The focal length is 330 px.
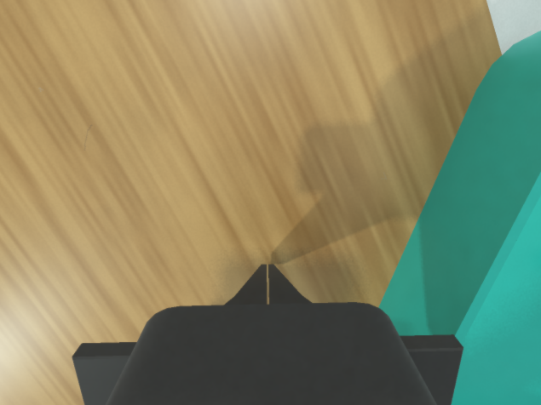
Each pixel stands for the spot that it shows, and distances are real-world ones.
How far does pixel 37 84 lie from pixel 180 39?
6.0cm

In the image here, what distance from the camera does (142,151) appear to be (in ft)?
0.464

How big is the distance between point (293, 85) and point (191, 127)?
0.149 feet

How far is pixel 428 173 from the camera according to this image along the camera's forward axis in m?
0.146

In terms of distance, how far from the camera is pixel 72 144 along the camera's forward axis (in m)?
0.140

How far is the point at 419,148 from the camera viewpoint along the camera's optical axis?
143 millimetres

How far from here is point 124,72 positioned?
134 mm

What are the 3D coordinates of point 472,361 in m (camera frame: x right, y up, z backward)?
(0.101, -0.080, -0.168)

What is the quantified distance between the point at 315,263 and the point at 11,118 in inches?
5.64

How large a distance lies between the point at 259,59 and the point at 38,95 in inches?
3.56

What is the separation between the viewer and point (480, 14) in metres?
0.131

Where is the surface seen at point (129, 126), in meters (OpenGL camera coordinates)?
(-0.058, 0.032, -0.139)

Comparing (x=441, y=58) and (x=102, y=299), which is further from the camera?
(x=102, y=299)

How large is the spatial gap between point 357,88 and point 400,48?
0.022 metres

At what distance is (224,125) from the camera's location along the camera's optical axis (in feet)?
0.458

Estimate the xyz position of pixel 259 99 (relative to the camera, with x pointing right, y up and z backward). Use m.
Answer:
(-0.005, 0.042, -0.137)

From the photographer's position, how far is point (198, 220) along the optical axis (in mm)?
150

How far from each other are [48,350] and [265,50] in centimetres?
17.4

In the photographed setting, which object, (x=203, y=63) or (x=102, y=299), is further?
(x=102, y=299)

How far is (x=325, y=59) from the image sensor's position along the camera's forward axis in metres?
0.134
